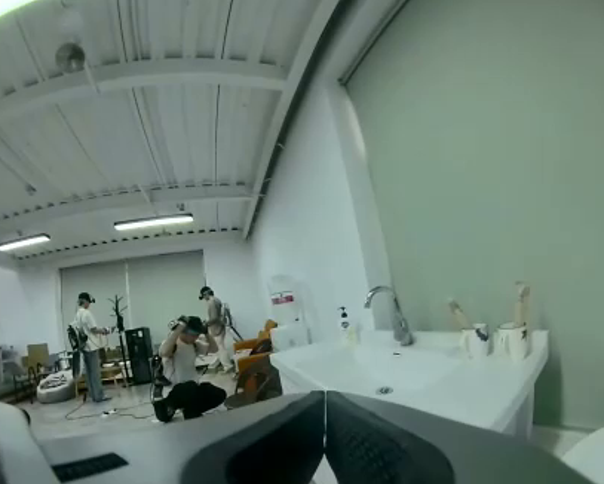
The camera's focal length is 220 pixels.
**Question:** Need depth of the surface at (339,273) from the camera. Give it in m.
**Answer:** 1.387 m.

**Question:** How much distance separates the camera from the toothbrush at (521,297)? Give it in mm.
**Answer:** 406 mm.

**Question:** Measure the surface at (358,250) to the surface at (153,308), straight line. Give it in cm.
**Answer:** 423.9 cm.

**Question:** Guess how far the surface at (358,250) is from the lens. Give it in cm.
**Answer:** 118.6 cm.

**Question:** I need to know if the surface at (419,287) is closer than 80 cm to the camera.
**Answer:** No.

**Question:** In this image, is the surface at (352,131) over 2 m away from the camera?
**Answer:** No.

